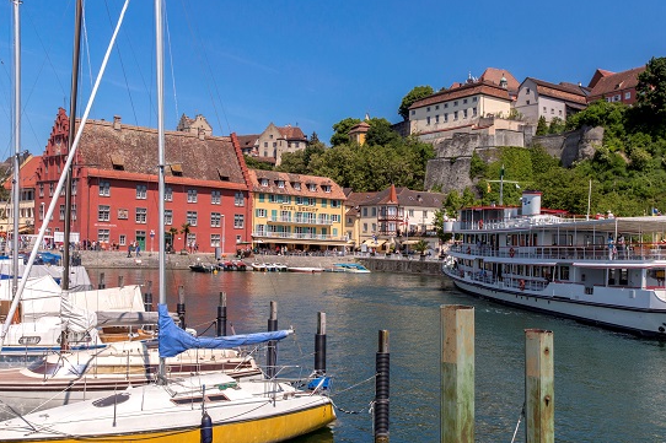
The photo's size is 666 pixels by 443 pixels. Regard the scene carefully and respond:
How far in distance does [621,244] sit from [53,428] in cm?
3399

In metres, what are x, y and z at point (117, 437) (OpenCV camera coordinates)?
(-4.90, 4.93, 16.06)

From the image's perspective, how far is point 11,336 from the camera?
75.7 ft

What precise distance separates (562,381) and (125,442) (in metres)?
16.8

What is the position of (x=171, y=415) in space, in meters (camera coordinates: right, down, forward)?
(-3.84, 4.63, 16.75)

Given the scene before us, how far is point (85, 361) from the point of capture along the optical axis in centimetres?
2043

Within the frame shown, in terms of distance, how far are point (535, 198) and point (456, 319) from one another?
142 ft

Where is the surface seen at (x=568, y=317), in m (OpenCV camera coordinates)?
(15.02, 6.12, 43.51)

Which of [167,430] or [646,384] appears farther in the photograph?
[646,384]

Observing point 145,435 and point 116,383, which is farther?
point 116,383

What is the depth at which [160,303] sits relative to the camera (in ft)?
61.1

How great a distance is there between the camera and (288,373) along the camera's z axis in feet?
85.2

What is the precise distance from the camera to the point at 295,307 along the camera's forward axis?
158 feet

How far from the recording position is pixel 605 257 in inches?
1613

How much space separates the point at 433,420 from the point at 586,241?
2945 centimetres

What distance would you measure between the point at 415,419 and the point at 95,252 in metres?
65.8

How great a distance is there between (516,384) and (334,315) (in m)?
20.0

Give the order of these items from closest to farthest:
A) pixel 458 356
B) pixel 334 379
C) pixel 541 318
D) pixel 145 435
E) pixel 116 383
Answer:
pixel 458 356 < pixel 145 435 < pixel 116 383 < pixel 334 379 < pixel 541 318

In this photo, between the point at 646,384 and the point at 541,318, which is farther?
the point at 541,318

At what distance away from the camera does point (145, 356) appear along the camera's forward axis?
68.5 ft

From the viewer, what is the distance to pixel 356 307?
49911mm

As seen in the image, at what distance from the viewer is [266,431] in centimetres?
1775

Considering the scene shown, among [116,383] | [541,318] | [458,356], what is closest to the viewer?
[458,356]
